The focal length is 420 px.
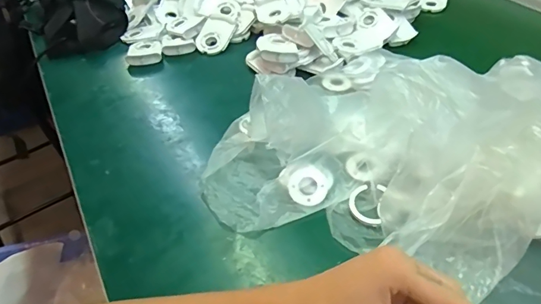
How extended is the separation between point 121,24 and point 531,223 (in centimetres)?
73.8

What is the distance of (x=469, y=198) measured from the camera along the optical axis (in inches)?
15.57

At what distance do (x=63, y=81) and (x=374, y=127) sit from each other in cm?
50.3

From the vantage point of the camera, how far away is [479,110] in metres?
0.381

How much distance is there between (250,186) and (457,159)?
0.737ft

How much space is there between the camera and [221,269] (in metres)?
0.418

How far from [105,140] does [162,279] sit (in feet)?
0.799

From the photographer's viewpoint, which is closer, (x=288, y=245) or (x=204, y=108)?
(x=288, y=245)

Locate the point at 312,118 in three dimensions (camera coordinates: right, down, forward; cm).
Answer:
(4.8, -3.9, 48.4)

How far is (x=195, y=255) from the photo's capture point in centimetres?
42.9

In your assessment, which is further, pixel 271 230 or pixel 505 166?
pixel 271 230

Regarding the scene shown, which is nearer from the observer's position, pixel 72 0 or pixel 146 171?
pixel 146 171

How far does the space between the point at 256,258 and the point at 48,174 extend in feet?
5.382

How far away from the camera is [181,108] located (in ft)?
2.058

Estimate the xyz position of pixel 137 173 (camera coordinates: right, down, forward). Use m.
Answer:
(-0.165, 0.027, 0.522)

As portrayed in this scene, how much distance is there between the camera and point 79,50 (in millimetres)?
748

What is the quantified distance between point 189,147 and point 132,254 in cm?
17.1

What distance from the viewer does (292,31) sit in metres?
0.695

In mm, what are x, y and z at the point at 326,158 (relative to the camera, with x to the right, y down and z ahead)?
(66, 8, 498)

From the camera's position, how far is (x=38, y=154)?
1.755 metres

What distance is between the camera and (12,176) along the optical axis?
1746mm

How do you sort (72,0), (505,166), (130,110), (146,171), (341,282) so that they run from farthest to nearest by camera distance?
(72,0), (130,110), (146,171), (505,166), (341,282)

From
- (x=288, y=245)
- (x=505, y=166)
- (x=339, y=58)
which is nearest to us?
(x=505, y=166)
